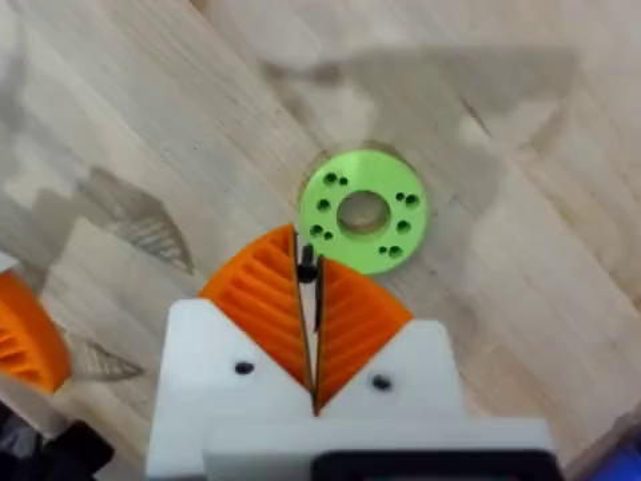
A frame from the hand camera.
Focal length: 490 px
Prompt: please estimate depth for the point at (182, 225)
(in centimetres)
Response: 36.8

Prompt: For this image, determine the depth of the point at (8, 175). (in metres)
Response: 0.363

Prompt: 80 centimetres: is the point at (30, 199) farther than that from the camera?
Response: No

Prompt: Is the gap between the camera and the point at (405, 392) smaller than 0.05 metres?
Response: No

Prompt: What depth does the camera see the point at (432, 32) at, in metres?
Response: 0.318

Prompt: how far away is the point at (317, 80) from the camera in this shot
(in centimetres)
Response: 33.1

